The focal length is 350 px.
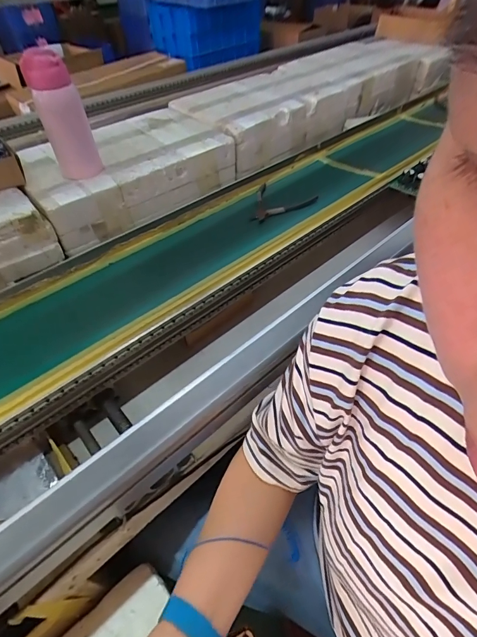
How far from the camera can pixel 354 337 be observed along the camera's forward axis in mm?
255

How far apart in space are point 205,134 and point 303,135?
31.1 cm

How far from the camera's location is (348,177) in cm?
75.6

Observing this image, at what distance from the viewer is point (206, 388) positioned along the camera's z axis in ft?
1.389

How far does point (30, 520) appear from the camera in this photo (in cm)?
33.3

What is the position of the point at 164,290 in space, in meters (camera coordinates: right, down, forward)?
(-0.114, -0.042, 0.539)

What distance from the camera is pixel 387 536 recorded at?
239mm

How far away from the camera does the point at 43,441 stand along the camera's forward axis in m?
0.481

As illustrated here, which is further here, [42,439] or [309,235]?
[309,235]

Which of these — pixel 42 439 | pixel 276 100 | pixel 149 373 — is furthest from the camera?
pixel 276 100

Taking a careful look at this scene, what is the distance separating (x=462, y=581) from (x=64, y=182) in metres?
0.789

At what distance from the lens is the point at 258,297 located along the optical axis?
658 mm

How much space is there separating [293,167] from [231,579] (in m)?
0.776

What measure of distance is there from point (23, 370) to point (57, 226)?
0.268 meters

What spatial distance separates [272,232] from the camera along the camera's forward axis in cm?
62.7

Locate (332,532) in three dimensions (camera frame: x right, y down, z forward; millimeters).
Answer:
(78, 178, 293)

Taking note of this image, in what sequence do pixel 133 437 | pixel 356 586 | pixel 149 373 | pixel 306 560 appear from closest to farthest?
pixel 356 586, pixel 133 437, pixel 306 560, pixel 149 373

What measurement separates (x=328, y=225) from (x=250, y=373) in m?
0.374

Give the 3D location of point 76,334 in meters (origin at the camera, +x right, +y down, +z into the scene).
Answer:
(-0.258, 0.025, 0.562)

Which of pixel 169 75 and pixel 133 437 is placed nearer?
pixel 133 437

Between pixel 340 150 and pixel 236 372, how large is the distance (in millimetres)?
686

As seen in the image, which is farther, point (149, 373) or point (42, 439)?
point (149, 373)

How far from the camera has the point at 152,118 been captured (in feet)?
2.925
